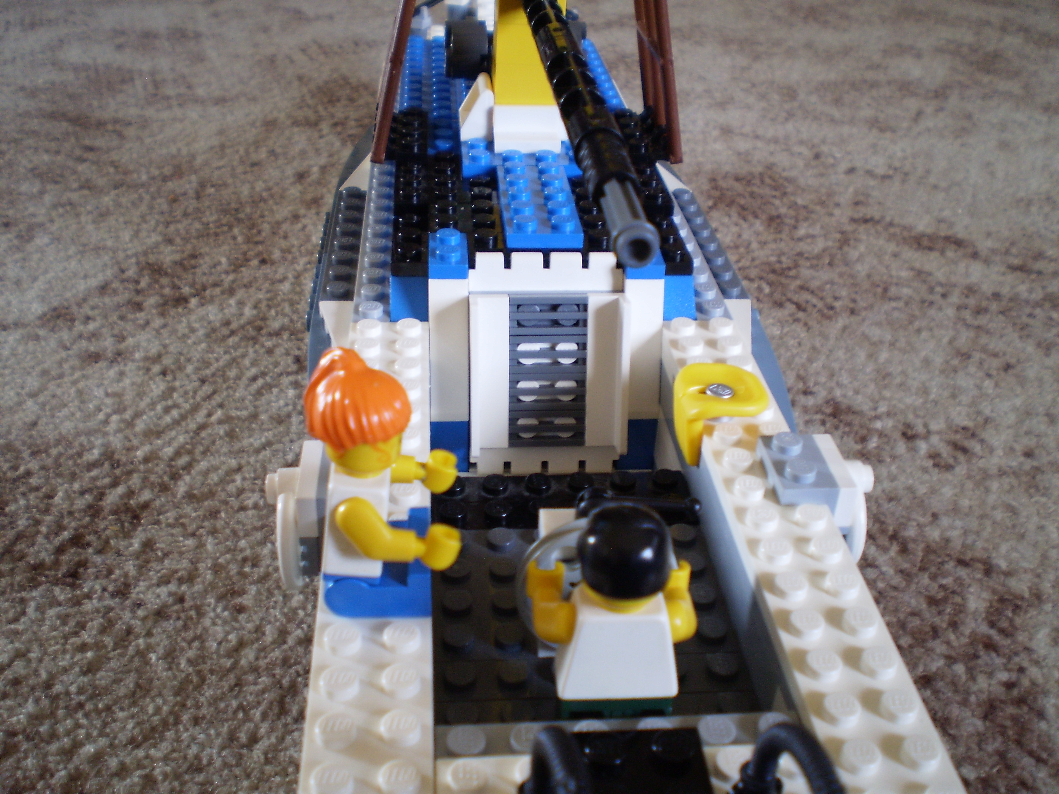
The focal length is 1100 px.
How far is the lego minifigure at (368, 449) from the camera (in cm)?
14.8
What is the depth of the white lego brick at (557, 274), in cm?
22.5
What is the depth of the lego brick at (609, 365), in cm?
22.7
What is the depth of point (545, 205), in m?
0.245
